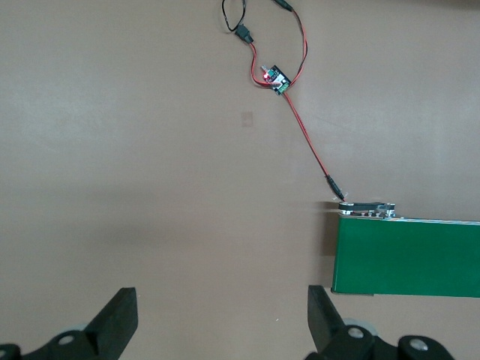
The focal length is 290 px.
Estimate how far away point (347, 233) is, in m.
0.550
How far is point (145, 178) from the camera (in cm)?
59.2
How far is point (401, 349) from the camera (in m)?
0.097
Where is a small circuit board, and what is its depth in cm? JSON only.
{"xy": [274, 76], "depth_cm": 56.9}
